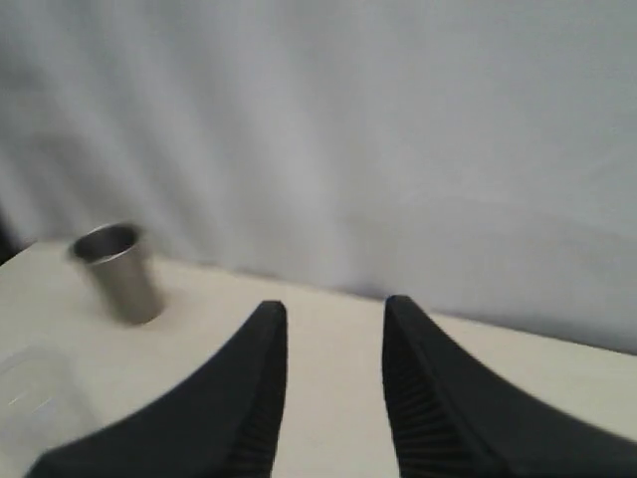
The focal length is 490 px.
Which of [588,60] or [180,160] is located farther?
[180,160]

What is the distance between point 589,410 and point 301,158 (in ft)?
1.310

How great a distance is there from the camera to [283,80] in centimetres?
53.4

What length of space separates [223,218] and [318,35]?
297 millimetres

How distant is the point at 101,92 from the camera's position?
2.060 ft

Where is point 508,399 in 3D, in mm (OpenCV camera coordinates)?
(28, 26, 72)

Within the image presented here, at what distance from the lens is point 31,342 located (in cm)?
65.3

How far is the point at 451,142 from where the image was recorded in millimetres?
507

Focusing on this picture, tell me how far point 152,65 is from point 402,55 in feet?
0.966

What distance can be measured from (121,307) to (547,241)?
514 mm

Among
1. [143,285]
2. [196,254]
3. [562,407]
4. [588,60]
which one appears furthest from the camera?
[196,254]

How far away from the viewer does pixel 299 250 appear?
66.8cm

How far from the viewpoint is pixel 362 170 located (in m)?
0.562

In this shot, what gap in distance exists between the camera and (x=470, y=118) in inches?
19.19

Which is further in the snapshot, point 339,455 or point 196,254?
point 196,254

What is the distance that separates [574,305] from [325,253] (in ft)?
0.980

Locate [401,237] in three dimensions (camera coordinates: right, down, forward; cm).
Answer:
(10.2, 2.2, 59.4)

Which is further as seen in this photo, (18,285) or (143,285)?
(18,285)

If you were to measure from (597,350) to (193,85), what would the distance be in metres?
0.549

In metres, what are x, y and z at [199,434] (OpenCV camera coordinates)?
(-0.015, 0.027, 0.061)

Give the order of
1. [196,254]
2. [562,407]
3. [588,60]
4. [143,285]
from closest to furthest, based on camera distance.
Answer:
1. [588,60]
2. [562,407]
3. [143,285]
4. [196,254]

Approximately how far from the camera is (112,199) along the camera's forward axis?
0.745m

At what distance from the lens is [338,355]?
22.79 inches
